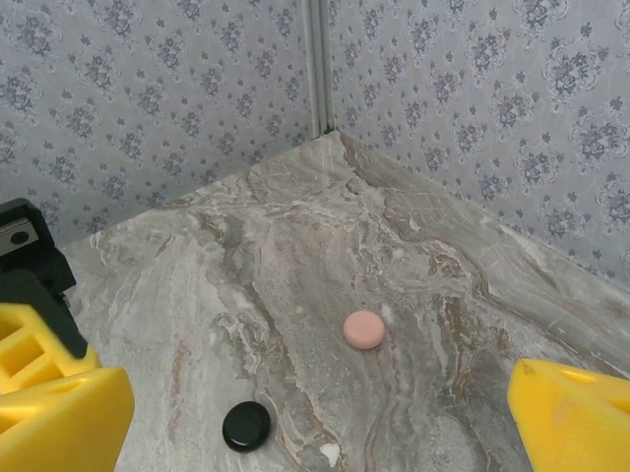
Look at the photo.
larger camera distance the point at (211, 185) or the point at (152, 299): the point at (211, 185)
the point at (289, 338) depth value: 47.8 centimeters
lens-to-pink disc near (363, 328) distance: 45.8 centimeters
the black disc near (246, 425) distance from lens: 38.6 centimeters
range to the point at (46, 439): 6.6 centimeters
